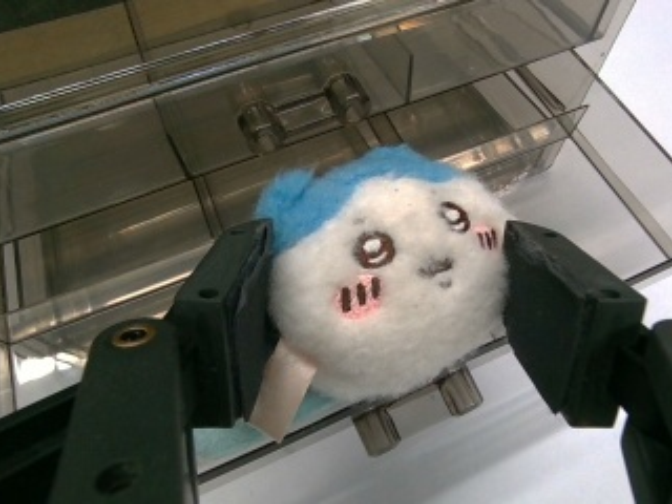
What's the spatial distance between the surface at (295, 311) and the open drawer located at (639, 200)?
14.2 centimeters
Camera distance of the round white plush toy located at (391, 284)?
7.8 centimeters
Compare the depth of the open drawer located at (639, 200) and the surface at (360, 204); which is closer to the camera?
the surface at (360, 204)
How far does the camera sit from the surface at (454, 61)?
13.8 centimeters
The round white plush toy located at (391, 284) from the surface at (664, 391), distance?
4.2 centimeters
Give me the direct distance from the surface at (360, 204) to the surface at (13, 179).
8.9 centimeters
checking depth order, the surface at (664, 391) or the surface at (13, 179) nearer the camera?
the surface at (664, 391)
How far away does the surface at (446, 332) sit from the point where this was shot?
7.9 centimeters
